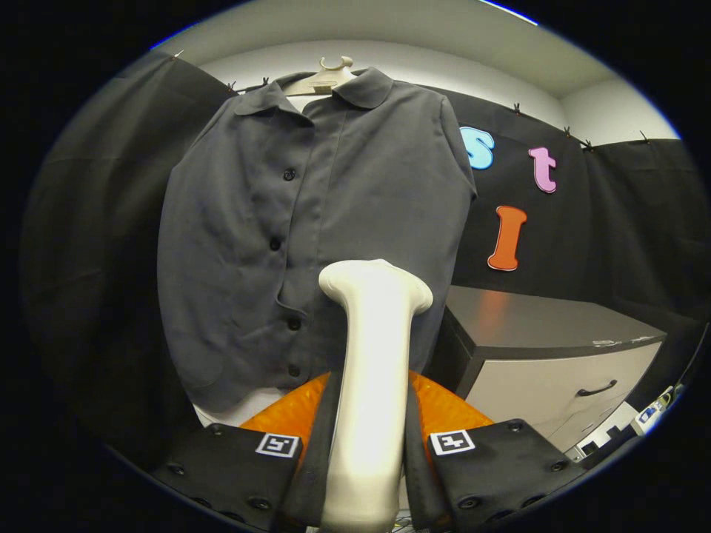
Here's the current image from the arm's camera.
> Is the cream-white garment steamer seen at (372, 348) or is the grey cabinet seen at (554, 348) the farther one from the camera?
The grey cabinet is the farther one.
